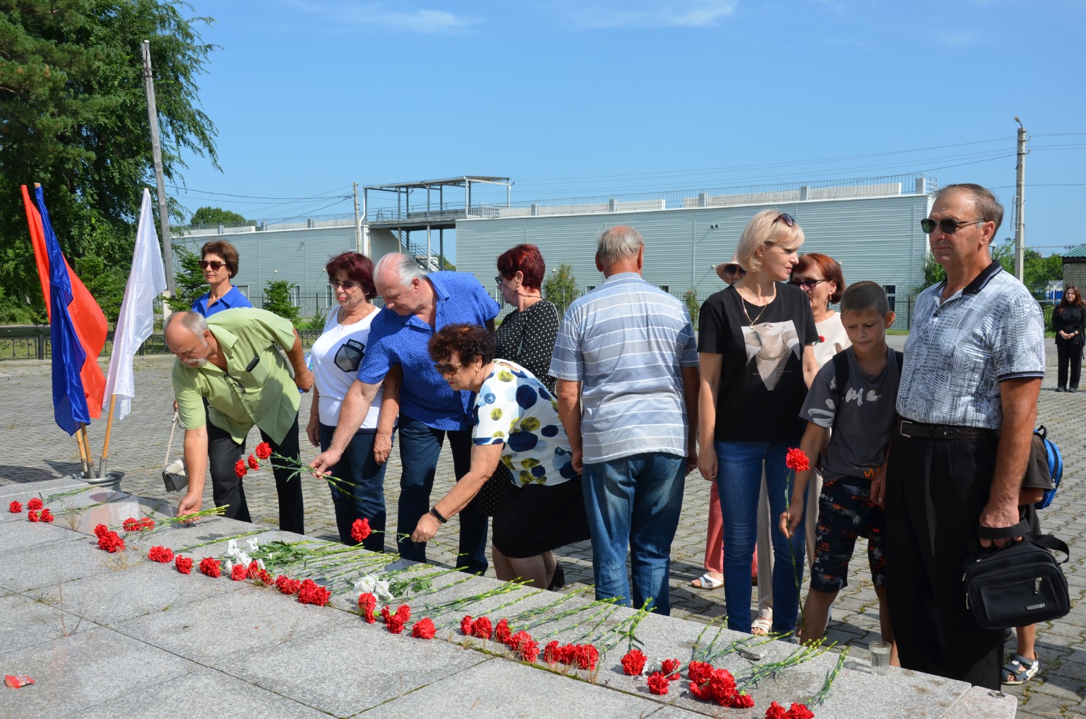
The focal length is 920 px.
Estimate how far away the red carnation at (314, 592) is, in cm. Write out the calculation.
Opposite edges: (299, 588), (330, 595)
Physical span ≈ 12.8 cm
Apparent span = √((330 − 299)² + (595 − 588)²) = 32 px
Distance = focal length × physical span ÷ apparent span = 920 × 12.8 ÷ 32 = 368.0 cm
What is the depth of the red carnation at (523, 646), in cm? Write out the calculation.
Opposite edges: (511, 635), (536, 660)
Physical span ≈ 12.0 cm
Apparent span = √((536 − 511)² + (660 − 635)²) = 35 px
Distance = focal length × physical span ÷ apparent span = 920 × 12.0 ÷ 35 = 315.4 cm
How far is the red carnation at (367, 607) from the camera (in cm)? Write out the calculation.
Opposite edges: (367, 591), (367, 622)
Physical span ≈ 11.8 cm
Apparent span = 622 − 591 = 31 px
Distance = focal length × physical span ÷ apparent span = 920 × 11.8 ÷ 31 = 350.2 cm
